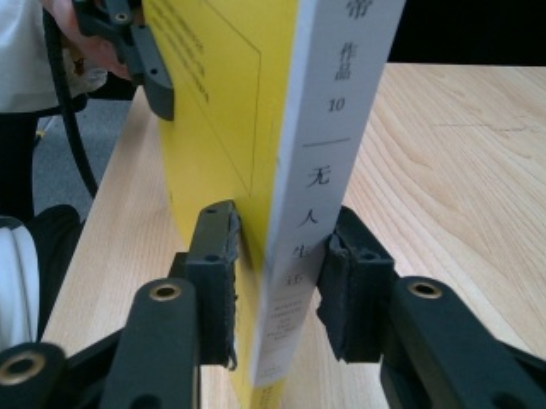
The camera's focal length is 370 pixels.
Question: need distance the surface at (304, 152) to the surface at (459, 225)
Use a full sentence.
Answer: The surface at (459, 225) lies at a distance from the surface at (304, 152) of about 227 millimetres.

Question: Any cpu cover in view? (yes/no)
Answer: No.

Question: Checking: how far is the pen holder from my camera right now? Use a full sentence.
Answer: I don't see any pen holder in this image.

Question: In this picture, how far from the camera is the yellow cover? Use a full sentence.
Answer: From the lens, the yellow cover is about 102 millimetres away.

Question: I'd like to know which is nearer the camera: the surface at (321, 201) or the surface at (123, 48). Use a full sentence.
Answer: Checking the surface at (321, 201) against the surface at (123, 48), the one with less depth is the surface at (321, 201).

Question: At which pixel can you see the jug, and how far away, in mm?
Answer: I can't tell, because I don't see any jug.

